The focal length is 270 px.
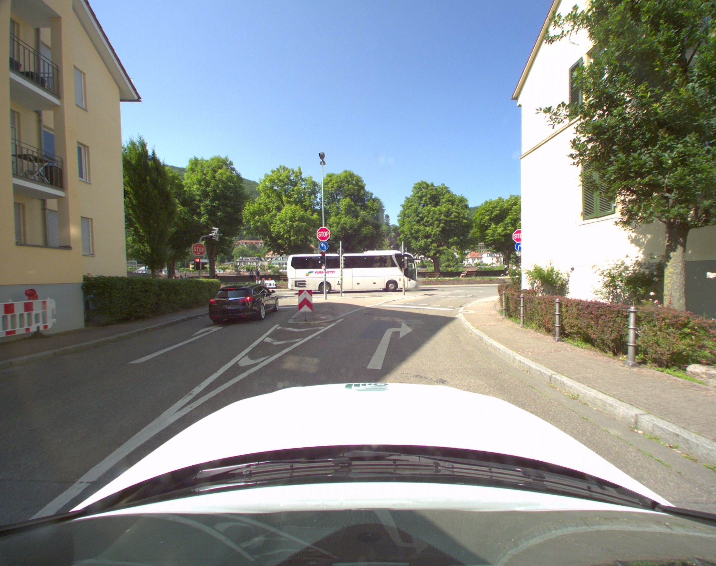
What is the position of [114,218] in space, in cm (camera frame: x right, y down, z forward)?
(-1076, -269, 1159)

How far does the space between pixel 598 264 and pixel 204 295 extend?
18.4 metres

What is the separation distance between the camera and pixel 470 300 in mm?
16937

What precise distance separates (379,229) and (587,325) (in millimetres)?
35082

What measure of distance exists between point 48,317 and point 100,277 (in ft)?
6.09

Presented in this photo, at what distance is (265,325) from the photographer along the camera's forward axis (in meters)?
9.24

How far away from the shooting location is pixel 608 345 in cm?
470

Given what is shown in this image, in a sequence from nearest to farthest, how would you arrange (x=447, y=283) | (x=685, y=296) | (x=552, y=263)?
(x=685, y=296)
(x=552, y=263)
(x=447, y=283)

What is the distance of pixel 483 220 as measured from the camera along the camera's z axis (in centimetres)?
4104

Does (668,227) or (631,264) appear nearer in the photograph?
(668,227)

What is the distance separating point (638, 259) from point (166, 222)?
24.8 metres

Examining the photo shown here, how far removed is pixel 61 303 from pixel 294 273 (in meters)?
15.7

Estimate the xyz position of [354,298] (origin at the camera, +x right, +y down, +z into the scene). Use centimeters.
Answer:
(-59, 114, 1851)

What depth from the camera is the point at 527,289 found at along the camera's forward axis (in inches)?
423

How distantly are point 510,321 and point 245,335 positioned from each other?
798 cm

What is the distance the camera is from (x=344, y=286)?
2411cm

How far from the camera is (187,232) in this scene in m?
36.8

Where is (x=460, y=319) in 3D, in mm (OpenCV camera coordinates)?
(3565, 1389, 9833)

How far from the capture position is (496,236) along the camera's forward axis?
1544 inches

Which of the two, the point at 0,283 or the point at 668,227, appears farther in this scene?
the point at 0,283

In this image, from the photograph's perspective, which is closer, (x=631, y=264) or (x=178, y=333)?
(x=631, y=264)

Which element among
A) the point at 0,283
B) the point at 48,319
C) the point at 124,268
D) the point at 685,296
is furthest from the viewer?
the point at 124,268

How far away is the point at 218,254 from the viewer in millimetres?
38797
